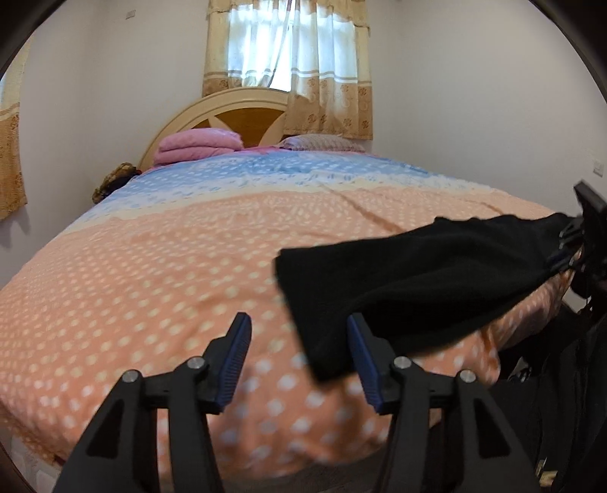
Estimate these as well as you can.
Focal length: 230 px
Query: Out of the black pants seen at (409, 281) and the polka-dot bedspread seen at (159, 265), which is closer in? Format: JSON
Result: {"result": "black pants"}
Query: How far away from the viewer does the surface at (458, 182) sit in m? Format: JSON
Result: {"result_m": 0.72}
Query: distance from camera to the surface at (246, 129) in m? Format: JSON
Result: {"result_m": 1.62}
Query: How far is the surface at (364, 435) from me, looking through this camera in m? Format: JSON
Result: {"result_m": 0.10}
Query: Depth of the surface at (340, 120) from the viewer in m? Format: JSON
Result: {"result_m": 1.74}
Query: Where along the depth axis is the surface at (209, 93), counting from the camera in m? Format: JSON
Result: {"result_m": 1.41}
